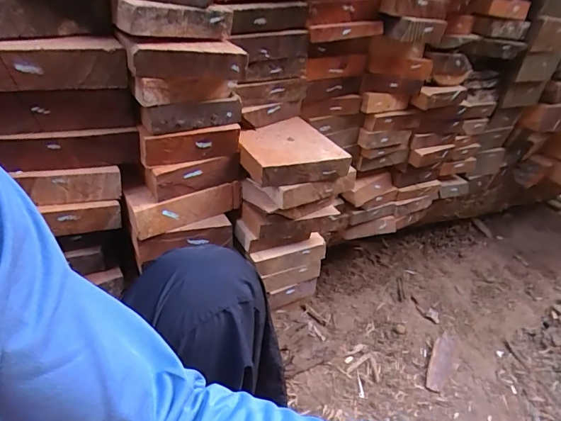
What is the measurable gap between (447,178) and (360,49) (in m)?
0.46

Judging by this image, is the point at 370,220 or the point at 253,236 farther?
the point at 370,220

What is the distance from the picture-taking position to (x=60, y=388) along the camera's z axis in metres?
0.23

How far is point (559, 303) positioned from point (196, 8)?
125.0 centimetres

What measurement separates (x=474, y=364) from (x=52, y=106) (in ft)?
3.19

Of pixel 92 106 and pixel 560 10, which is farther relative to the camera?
pixel 560 10

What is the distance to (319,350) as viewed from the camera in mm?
840

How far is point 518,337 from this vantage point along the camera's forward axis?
1046mm

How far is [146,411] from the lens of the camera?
264 millimetres

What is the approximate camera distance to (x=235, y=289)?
13.84 inches

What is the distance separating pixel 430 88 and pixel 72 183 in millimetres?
629

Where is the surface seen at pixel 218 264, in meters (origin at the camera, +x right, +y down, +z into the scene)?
(-0.056, 0.048, 0.367)

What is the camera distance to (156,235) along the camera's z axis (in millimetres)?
512

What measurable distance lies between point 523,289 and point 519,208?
0.30m

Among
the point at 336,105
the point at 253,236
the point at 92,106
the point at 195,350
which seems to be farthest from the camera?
the point at 336,105

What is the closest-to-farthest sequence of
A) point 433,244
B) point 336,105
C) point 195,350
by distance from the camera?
point 195,350, point 336,105, point 433,244

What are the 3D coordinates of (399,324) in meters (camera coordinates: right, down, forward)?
(0.280, 0.268, 0.954)

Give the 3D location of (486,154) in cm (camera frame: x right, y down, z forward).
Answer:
(50.8, -13.7, 100.2)

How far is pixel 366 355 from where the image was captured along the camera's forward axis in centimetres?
87.6

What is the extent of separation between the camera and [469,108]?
819mm

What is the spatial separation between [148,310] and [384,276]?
0.82m

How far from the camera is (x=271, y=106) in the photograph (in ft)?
1.87

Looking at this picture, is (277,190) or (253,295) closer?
(253,295)
